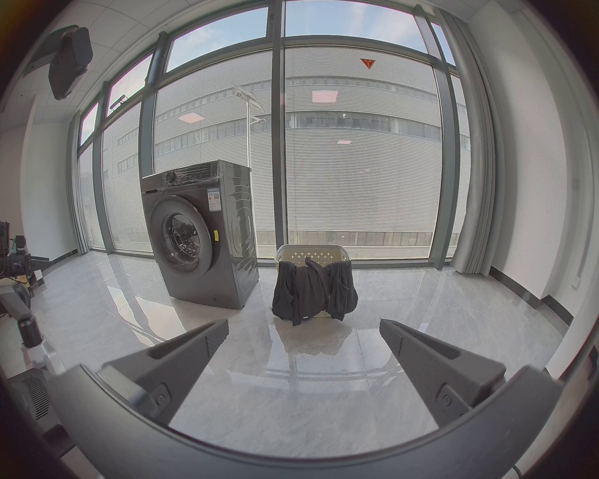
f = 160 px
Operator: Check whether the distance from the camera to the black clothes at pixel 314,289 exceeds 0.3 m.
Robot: yes
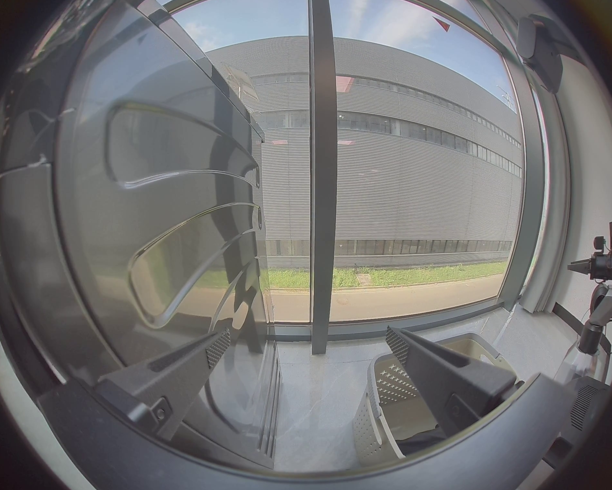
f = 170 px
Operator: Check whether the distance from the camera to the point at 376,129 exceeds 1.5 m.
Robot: no
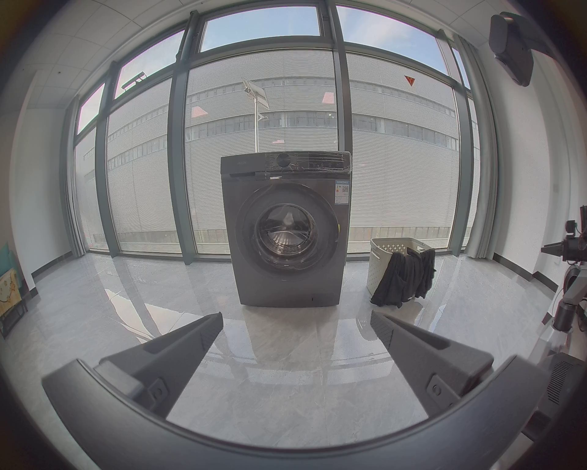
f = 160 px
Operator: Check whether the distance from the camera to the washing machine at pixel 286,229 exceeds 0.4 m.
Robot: yes
